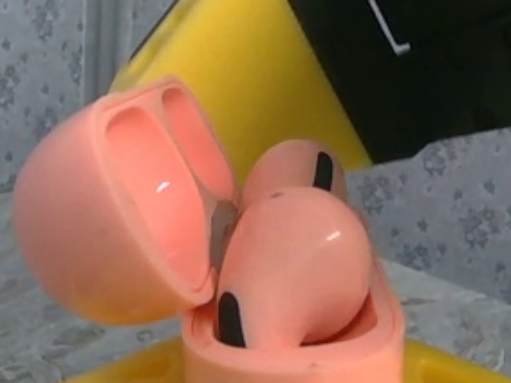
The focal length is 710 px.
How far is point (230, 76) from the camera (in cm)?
14.1
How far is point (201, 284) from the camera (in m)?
0.07
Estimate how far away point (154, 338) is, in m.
0.56
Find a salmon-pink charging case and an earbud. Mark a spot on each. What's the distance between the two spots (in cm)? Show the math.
Salmon-pink charging case: at (136, 221), depth ≈ 5.8 cm
Earbud: at (300, 253), depth ≈ 6.6 cm
Gap in the image plane ≈ 1.4 cm
Depth gap = 6.6 - 5.8 = 0.8 cm
Total distance = √(gap in the image plane² + depth gap²) = √(1.4² + 0.8²) = 1.6 cm
